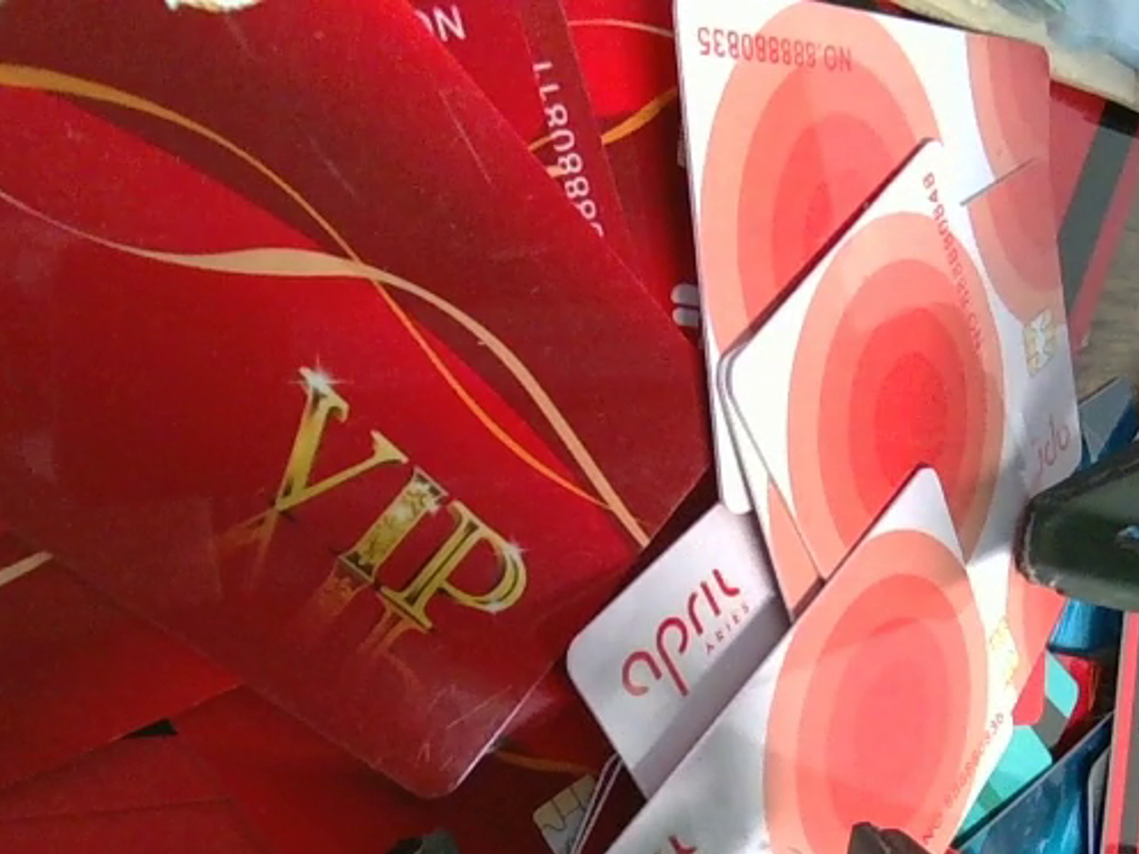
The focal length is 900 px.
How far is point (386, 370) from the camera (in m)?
0.081
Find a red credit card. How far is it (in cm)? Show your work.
Position in the image: (315, 389)
Opposite edges: (94, 584), (446, 55)
Apparent size = sqrt((446 - 94)**2 + (584 - 55)**2) = 635 px
Physical size ~ 5.6 cm
Depth = focal length * physical size / apparent size = 900 * 5.6 / 635 = 7.9 cm
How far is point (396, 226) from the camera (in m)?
0.080
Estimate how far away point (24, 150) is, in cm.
6.6
